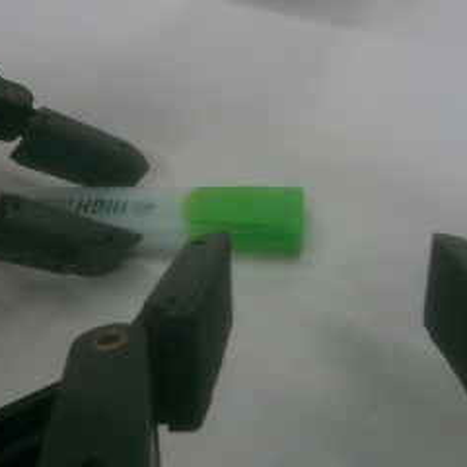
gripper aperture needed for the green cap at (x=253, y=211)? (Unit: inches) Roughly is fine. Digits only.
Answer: 1
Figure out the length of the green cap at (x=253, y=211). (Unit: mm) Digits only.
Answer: 42
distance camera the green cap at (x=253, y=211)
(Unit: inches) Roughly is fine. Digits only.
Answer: 6
